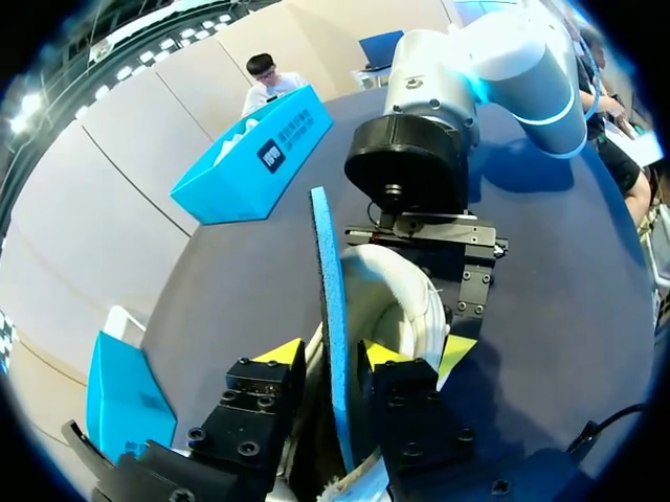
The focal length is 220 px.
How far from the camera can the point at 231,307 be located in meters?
0.304

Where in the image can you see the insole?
(321, 263)

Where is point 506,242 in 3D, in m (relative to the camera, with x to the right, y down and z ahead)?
(0.113, -0.009, 0.112)

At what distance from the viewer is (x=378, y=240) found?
0.175 metres

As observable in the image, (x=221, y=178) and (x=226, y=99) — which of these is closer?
(x=221, y=178)

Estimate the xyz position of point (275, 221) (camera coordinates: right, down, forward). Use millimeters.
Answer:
(-100, -61, 375)

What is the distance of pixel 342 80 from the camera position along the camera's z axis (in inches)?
72.25

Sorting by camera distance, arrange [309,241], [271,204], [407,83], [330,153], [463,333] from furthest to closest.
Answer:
[330,153] → [271,204] → [309,241] → [407,83] → [463,333]

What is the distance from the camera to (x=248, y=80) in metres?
1.651

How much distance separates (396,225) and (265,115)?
0.644m

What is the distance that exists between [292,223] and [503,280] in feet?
0.993

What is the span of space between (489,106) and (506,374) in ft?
1.708

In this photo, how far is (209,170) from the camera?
305 mm

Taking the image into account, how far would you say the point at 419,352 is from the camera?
9.1 cm

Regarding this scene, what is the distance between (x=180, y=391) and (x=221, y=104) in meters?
2.235

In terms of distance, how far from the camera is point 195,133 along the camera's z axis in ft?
4.563

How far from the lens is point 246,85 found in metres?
1.656

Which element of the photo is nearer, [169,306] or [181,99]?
[169,306]
